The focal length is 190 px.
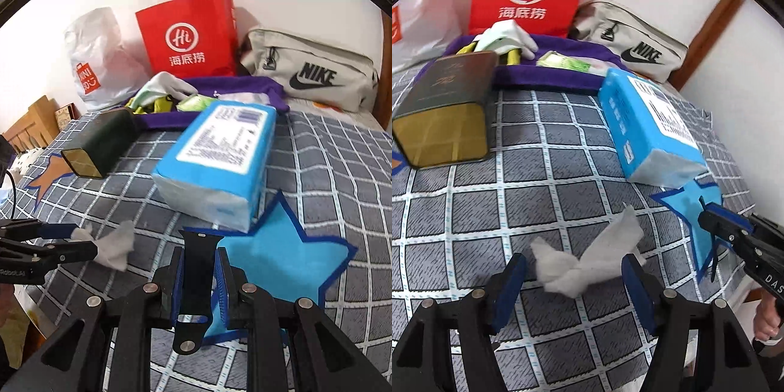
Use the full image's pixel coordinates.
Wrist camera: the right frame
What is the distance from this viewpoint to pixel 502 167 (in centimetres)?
14.3

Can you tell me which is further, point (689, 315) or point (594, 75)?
point (594, 75)

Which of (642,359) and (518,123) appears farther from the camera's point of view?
(518,123)

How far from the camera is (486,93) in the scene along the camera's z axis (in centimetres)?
10.4

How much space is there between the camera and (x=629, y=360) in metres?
0.100

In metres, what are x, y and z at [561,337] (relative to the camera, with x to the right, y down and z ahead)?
(-0.016, 0.096, 0.098)

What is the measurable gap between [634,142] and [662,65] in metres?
0.442

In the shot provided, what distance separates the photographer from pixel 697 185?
242 millimetres

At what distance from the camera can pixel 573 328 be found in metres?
0.104

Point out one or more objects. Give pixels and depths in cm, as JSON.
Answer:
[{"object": "dark green tin", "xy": [447, 111], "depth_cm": 8.5}, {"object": "blue tissue pack", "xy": [649, 127], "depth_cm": 15.4}, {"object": "crumpled white tissue", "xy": [589, 259], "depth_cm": 13.2}, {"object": "purple cloth", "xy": [547, 76], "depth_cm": 19.8}]

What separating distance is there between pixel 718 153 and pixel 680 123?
0.844 feet

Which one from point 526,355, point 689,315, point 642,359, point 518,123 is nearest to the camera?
point 689,315

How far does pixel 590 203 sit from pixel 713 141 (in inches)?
16.36

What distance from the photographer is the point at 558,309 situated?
0.356 feet

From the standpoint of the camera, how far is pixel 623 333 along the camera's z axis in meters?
0.113

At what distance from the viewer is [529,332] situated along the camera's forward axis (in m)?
0.093

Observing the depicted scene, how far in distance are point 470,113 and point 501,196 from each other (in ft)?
0.221

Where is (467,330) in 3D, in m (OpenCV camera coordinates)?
(-0.042, 0.048, 0.042)
